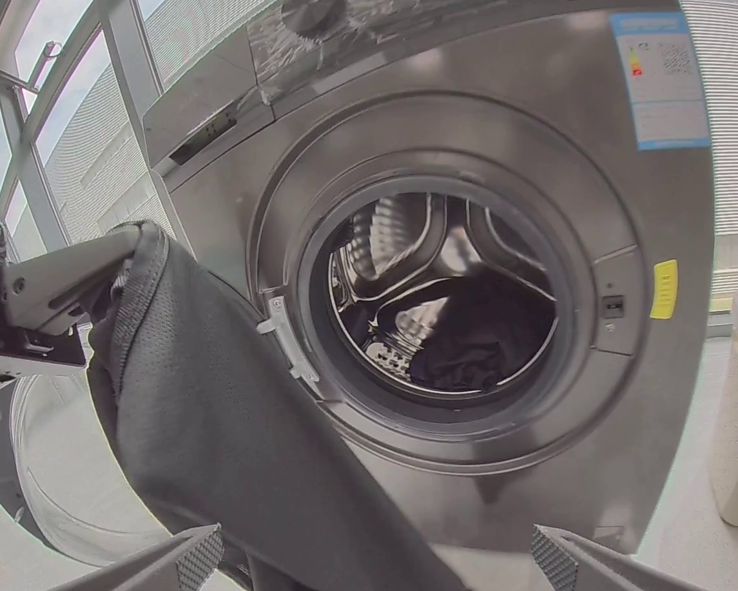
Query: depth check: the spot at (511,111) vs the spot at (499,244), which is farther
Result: The spot at (499,244)
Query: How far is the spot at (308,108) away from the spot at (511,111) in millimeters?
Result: About 182mm
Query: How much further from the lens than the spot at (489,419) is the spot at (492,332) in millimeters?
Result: About 72mm
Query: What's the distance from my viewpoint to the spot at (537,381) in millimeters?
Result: About 329mm
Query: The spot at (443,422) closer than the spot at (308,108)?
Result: No
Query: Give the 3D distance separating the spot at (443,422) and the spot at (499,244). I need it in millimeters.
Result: About 322mm
